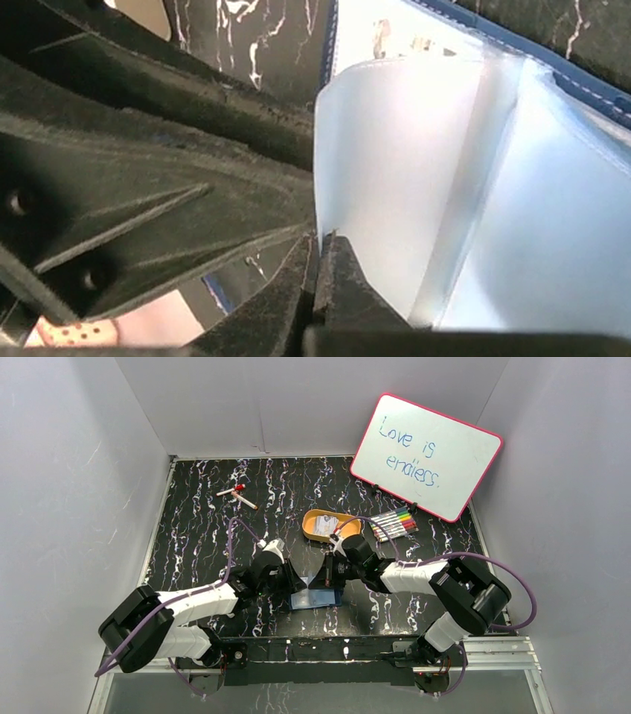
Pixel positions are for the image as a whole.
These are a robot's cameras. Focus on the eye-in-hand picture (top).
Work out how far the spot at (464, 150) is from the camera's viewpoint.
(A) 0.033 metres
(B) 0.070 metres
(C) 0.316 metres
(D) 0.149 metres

D

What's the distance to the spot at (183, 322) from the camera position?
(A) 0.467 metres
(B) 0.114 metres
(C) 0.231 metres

A

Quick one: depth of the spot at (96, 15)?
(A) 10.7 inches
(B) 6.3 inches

B

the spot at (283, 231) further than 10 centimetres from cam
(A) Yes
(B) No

A

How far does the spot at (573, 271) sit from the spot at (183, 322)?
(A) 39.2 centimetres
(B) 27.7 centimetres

A

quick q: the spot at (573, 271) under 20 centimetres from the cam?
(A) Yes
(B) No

A

